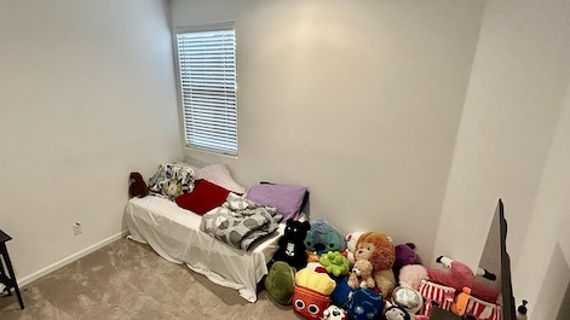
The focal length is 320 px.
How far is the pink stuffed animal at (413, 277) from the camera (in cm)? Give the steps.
Endpoints: (398, 277), (428, 277)
Real size ≈ 21.4 cm
Apparent size = 428 − 398 = 30 px
Distance from the camera = focal length × real size ÷ apparent size = 320 × 21.4 ÷ 30 = 228.3 cm
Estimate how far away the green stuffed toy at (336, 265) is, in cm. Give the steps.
Endpoints: (318, 262), (350, 262)
Real size ≈ 24.3 cm
Apparent size = 350 − 318 = 32 px
Distance from the camera = focal length × real size ÷ apparent size = 320 × 24.3 ÷ 32 = 243.0 cm
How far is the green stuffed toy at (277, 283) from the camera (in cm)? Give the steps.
Endpoints: (279, 260), (279, 305)
Real size ≈ 33.5 cm
Apparent size = 305 − 260 = 45 px
Distance from the camera = focal length × real size ÷ apparent size = 320 × 33.5 ÷ 45 = 238.2 cm
